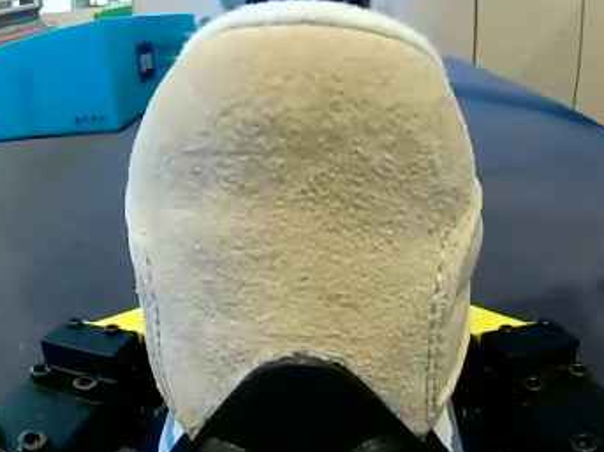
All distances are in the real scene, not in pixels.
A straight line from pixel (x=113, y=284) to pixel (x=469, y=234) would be eighteen centimetres long.
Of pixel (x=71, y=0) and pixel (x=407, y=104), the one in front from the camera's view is pixel (x=407, y=104).
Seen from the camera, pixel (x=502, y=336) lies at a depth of seven centimetres.
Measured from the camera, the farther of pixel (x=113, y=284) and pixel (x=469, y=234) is pixel (x=113, y=284).
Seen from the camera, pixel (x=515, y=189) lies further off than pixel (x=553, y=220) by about four centimetres.
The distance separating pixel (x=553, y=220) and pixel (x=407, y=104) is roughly twenty-one centimetres.
